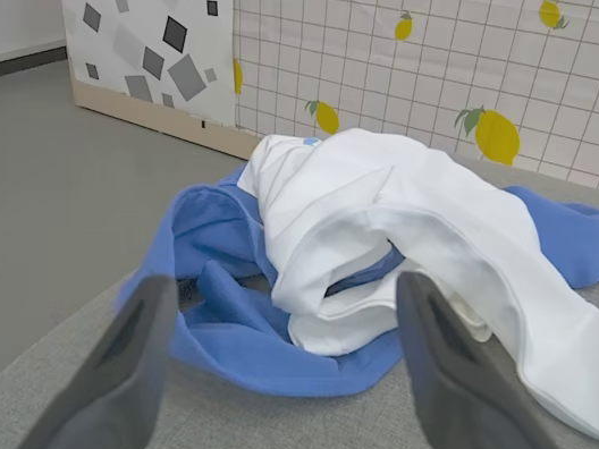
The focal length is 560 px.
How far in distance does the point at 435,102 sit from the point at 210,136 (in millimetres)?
539

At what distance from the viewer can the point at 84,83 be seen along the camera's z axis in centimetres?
146.0

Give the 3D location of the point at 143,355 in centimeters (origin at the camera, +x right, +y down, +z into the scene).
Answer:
(-2.5, 2.1, 8.8)

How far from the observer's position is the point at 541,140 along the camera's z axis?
96.4 cm

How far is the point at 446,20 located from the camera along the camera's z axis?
960 mm

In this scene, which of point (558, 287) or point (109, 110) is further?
point (109, 110)

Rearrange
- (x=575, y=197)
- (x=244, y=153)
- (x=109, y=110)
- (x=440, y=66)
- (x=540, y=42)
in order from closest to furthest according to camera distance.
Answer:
1. (x=575, y=197)
2. (x=540, y=42)
3. (x=440, y=66)
4. (x=244, y=153)
5. (x=109, y=110)

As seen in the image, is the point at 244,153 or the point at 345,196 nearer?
the point at 345,196

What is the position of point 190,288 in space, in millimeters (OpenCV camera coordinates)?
(-58, 33, 290)

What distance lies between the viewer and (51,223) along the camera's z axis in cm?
103.7

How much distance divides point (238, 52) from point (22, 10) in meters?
0.967

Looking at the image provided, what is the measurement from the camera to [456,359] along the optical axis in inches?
3.50

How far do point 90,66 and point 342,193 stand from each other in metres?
1.330

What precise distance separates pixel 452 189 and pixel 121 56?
1.226 meters

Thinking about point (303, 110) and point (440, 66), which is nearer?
point (440, 66)

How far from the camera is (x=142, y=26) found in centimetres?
128.0

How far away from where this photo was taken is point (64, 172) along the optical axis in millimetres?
1207

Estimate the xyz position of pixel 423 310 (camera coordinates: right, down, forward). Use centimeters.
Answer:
(2.2, 1.5, 10.1)

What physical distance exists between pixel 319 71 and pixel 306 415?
943mm

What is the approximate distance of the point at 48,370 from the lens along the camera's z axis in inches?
11.21

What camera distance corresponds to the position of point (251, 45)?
1.166 m

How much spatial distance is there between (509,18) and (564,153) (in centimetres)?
23.6

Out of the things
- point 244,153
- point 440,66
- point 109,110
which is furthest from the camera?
point 109,110
